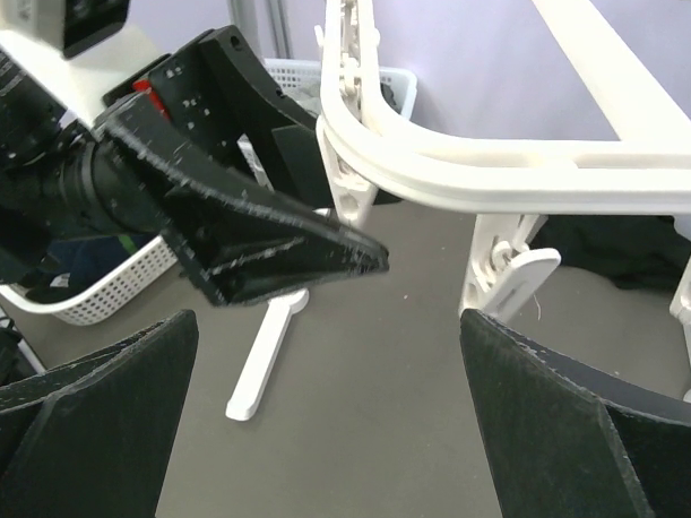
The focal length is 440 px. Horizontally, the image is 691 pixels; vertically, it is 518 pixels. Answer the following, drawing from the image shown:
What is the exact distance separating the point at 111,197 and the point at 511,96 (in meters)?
0.658

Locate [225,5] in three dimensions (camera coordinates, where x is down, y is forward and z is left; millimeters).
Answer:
(-486, 836, 230)

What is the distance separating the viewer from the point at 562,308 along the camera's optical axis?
1.983 feet

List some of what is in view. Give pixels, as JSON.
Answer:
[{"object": "clip", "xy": [509, 272]}]

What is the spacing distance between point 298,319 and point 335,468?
0.661 ft

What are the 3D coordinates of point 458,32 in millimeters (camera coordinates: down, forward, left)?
(-356, 692, -177)

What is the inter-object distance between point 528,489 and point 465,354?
0.050 m

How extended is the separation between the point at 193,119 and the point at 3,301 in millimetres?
654

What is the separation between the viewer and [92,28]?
173mm

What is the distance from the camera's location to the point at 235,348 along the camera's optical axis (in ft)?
1.945

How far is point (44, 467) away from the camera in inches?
2.74

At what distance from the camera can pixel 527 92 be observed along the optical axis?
2.226 ft

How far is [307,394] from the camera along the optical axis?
55.0cm

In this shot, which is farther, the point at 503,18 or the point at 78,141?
the point at 503,18

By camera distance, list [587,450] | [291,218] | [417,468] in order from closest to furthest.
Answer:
[587,450]
[291,218]
[417,468]

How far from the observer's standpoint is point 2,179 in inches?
8.48

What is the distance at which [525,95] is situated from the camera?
2.244 feet

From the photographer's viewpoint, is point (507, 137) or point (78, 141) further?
point (507, 137)
